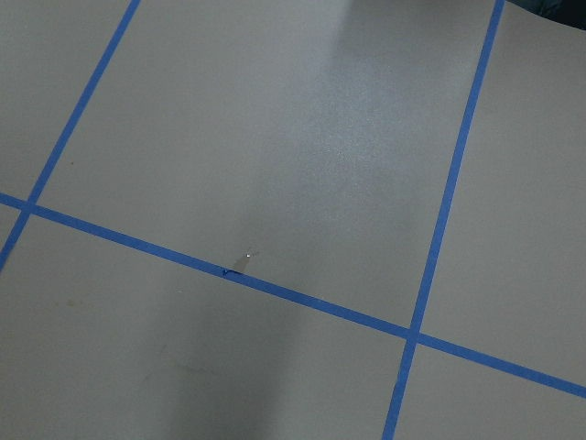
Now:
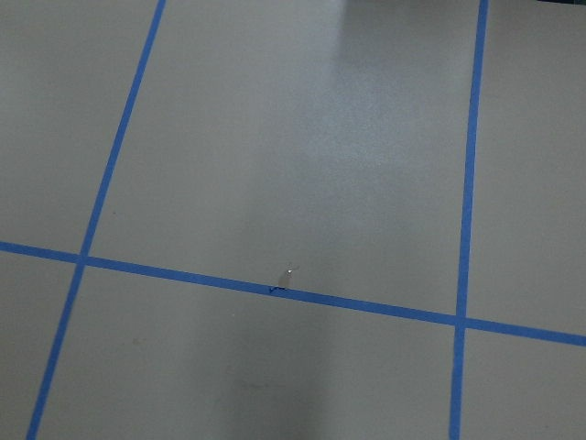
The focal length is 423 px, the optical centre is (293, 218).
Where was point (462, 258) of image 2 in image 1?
[427, 271]
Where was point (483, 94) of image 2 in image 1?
[480, 107]
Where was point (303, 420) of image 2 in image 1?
[234, 412]
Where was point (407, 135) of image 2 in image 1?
[395, 135]
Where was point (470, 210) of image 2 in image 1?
[444, 224]
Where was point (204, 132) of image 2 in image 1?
[183, 94]
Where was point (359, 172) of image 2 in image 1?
[338, 165]
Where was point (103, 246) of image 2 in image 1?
[54, 197]
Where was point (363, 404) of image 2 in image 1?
[298, 405]
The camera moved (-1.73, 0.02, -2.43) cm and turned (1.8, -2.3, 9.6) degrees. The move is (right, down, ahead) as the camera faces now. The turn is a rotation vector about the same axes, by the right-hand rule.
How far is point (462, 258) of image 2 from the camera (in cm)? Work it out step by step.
Same point in image 1: (427, 271)
Lens distortion: small
Corrected for the turn = (427, 271) rotated by (-1.8, 2.3, -9.6) degrees = (455, 260)
Parallax in x = 455 - 462 = -7 px, too small to triangulate
Estimated depth ≈ 44.2 cm
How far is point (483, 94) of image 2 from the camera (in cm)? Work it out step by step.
Same point in image 1: (480, 107)
Lens distortion: small
Corrected for the turn = (480, 107) rotated by (-1.8, 2.3, -9.6) degrees = (478, 88)
Parallax in y = 88 - 94 = -6 px, too small to triangulate
Estimated depth ≈ 49.2 cm
